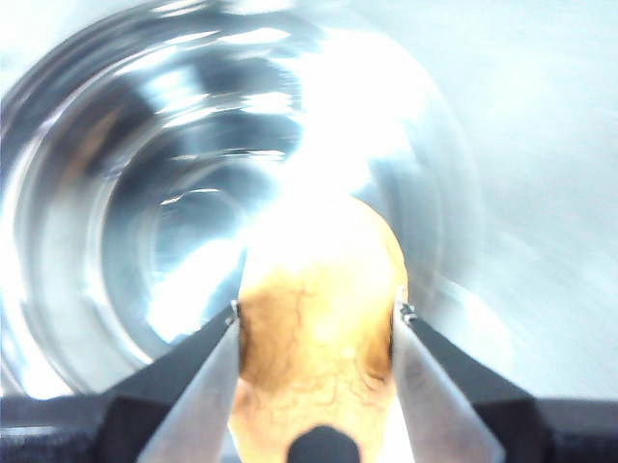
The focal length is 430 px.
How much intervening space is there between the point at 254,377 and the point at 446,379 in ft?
0.17

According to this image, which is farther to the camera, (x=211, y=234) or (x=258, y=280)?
(x=211, y=234)

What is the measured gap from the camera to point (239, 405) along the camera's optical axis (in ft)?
0.39

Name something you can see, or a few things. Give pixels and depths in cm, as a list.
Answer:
- potato [323, 328]: 11.7 cm

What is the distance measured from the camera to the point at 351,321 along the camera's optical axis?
4.65 inches

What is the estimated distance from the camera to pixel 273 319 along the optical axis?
12.0 cm

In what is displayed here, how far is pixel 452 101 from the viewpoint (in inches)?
13.68

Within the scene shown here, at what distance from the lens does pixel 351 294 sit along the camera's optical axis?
0.12 m

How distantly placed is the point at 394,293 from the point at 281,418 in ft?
0.15

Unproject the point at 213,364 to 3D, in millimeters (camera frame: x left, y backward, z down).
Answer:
(25, -105, 32)

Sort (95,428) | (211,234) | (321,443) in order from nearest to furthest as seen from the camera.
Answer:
(95,428), (321,443), (211,234)

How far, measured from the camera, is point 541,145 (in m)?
0.35

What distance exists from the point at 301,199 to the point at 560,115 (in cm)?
30.7

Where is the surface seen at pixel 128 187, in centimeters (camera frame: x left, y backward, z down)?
(12.5, -29.1, -2.8)

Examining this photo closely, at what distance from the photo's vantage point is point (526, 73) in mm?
352

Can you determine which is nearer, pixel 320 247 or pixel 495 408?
pixel 495 408

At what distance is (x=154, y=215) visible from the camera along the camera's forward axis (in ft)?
0.97

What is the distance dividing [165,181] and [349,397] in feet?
0.75
